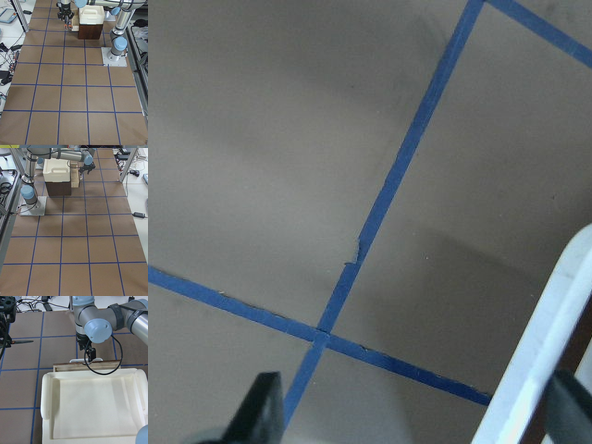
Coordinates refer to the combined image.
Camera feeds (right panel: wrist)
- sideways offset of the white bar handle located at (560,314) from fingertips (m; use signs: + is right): 0.052
